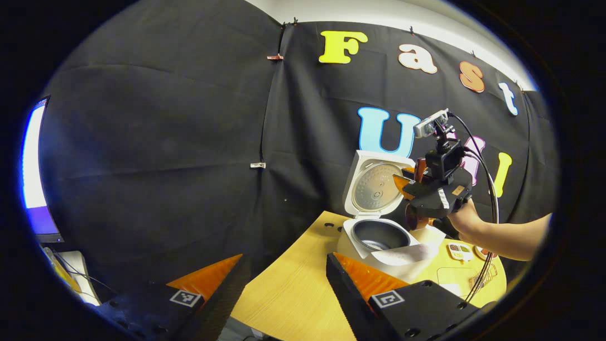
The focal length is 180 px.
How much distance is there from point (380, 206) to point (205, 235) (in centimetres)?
75.7

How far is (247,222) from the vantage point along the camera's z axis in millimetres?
945

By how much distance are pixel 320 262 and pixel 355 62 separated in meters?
1.098

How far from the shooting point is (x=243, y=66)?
2.287 feet

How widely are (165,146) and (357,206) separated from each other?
707mm

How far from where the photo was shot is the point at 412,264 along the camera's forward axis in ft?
1.023

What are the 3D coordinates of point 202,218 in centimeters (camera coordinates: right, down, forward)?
(-43.2, 23.6, 65.8)

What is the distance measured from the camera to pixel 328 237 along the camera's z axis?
708 mm

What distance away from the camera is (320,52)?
2.778ft

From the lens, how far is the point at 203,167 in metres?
0.639

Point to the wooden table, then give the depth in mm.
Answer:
[291,301], 341 mm

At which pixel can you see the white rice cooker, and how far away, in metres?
(374, 239), 0.584 metres

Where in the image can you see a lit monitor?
(34, 167)

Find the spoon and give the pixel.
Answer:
(412, 217)

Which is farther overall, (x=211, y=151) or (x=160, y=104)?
(x=211, y=151)

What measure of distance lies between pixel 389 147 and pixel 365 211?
0.441m

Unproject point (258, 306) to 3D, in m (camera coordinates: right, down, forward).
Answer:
(-0.097, 0.377, 0.304)

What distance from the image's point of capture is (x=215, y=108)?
0.630 metres

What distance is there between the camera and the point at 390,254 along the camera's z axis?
1.157 ft

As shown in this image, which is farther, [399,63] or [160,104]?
[399,63]

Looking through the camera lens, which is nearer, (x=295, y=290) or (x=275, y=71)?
(x=295, y=290)
